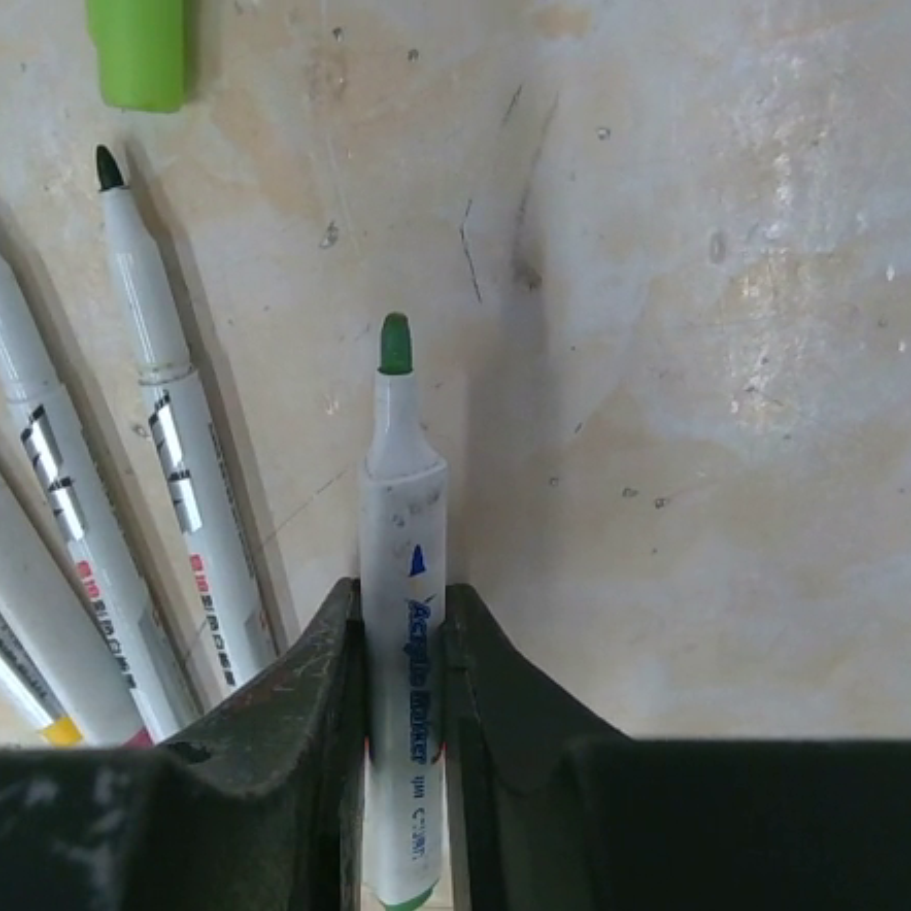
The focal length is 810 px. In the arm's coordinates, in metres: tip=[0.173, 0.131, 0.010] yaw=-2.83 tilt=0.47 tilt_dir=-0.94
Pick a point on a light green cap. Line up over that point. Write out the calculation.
Light green cap: at (139, 34)
Going straight down, the gripper lands at: (414, 602)
Error right in the image ≈ -0.036 m
Error up in the image ≈ 0.091 m
Image right, in the arm's axes = (cos(yaw), sin(yaw)) = (cos(-2.83), sin(-2.83)) = (-0.952, -0.307)
Image up, in the arm's axes = (-sin(yaw), cos(yaw)) = (0.307, -0.952)
Move = error right × image right + error up × image up = -0.036 × (-0.952, -0.307) + 0.091 × (0.307, -0.952) = (0.062, -0.076) m
New position = tip + move = (0.173, 0.131) + (0.062, -0.076) = (0.235, 0.055) m
Distance to move = √(0.062² + (-0.076)²) = 0.098 m
Lined up before moving (within 0.02 m)? 0.098 ≥ 0.02, so no
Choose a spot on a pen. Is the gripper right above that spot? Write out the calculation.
Pen: at (184, 440)
Going straight down, the gripper lands at: (414, 602)
Error right in the image ≈ -0.038 m
Error up in the image ≈ 0.033 m
Image right, in the arm's axes = (cos(yaw), sin(yaw)) = (cos(-2.83), sin(-2.83)) = (-0.952, -0.307)
Image up, in the arm's axes = (-sin(yaw), cos(yaw)) = (0.307, -0.952)
Move = error right × image right + error up × image up = -0.038 × (-0.952, -0.307) + 0.033 × (0.307, -0.952) = (0.046, -0.020) m
New position = tip + move = (0.173, 0.131) + (0.046, -0.020) = (0.219, 0.111) m
Distance to move = √(0.046² + (-0.020)²) = 0.050 m
Lined up (within 0.02 m)? 0.050 ≥ 0.02, so no
